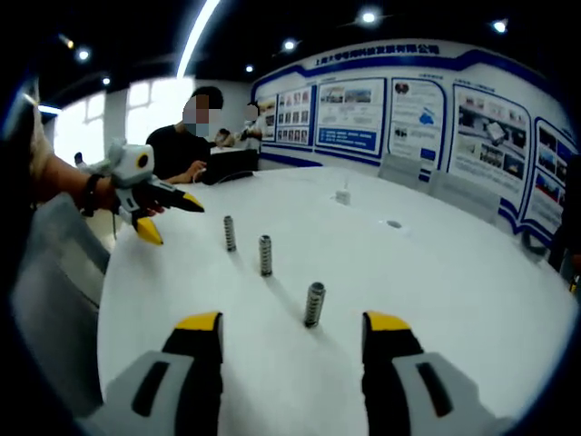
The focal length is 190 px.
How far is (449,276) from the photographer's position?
246 mm

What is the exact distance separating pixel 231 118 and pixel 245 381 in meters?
5.10

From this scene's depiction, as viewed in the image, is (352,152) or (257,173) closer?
(257,173)

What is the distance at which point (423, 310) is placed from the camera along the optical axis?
19.0cm

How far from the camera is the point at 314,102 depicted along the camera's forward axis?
2620 mm

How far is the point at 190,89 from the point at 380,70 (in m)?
3.91

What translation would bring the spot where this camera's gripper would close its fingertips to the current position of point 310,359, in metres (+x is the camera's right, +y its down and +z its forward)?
(0.012, 0.063, 0.019)

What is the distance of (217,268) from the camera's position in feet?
0.83

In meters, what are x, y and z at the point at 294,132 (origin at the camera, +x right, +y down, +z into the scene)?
(0.014, -1.677, 3.195)

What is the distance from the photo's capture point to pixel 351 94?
2.06m

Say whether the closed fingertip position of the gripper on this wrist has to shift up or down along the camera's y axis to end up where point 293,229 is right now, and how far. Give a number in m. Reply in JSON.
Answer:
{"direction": "up", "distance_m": 0.052}

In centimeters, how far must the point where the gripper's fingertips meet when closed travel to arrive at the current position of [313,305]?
4.4

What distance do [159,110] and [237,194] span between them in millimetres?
4244

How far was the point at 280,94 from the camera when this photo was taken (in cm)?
326.3

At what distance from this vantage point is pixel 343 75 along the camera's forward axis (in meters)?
2.04

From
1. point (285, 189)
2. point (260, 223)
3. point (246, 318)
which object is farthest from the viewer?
point (285, 189)

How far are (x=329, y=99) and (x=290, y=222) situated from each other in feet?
9.05

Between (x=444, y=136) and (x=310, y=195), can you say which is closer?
(x=310, y=195)

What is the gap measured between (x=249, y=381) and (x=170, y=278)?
0.18 m

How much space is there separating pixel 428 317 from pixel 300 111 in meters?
3.45

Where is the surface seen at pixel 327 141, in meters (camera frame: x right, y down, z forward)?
(0.505, -1.255, 2.666)

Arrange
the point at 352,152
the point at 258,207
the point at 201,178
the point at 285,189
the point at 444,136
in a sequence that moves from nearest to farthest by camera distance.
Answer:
the point at 258,207
the point at 285,189
the point at 201,178
the point at 444,136
the point at 352,152

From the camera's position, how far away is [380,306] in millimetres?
204

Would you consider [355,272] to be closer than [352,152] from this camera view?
Yes

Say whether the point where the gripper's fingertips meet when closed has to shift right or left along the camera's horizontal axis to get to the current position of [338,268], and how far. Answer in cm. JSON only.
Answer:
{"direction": "right", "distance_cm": 6.2}

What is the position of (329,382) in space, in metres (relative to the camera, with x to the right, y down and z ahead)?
(0.031, 0.137, 0.121)

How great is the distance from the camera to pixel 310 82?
2.55 metres
